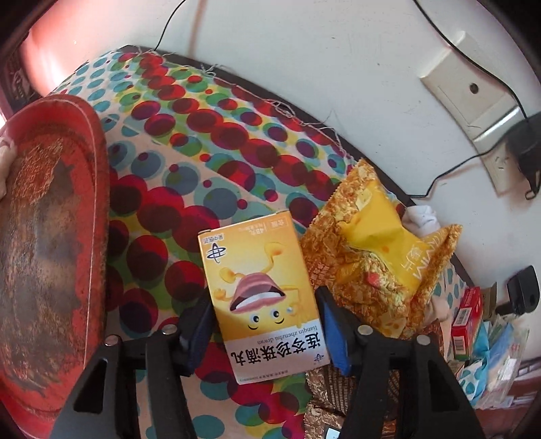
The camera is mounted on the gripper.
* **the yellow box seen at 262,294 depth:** 98 millimeters.
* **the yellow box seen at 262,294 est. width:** 49 millimeters.
